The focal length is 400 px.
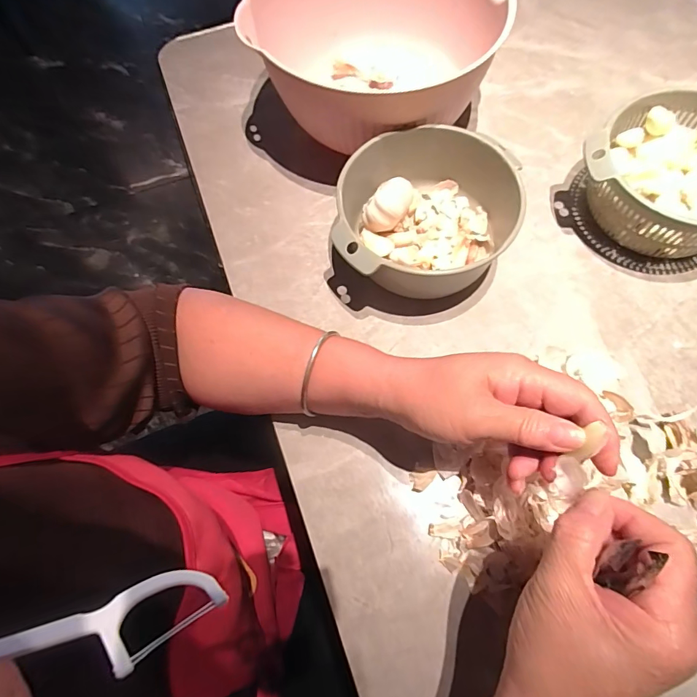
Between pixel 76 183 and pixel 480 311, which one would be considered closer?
pixel 480 311

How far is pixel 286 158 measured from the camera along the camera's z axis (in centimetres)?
48.7

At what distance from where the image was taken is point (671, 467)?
0.310 m

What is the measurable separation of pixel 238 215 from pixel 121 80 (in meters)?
1.678

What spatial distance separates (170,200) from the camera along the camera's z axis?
4.778ft

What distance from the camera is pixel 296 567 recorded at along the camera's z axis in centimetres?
56.4

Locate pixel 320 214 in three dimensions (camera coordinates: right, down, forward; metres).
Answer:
(-0.029, -0.143, 0.453)

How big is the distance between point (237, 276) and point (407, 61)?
0.346m

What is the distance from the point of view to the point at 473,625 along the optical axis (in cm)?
28.7

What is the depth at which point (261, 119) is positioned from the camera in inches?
20.09

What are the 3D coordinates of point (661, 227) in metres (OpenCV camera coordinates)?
(0.281, -0.106, 0.363)

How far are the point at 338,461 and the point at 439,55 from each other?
506 mm

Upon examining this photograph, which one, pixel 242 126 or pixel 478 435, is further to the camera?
pixel 242 126

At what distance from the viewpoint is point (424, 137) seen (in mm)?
403

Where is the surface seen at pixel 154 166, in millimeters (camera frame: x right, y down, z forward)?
(-693, -643, 1523)

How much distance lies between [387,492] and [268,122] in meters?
0.450

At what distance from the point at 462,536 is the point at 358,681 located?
0.425 feet

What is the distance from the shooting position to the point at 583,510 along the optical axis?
20.2 cm

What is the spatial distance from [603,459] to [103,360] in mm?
337

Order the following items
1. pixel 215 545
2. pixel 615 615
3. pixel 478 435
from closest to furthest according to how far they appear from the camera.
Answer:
pixel 615 615
pixel 478 435
pixel 215 545

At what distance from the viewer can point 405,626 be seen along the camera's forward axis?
28.7cm

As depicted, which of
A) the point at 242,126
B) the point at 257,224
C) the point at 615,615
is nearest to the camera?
the point at 615,615

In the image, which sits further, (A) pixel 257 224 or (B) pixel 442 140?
(A) pixel 257 224
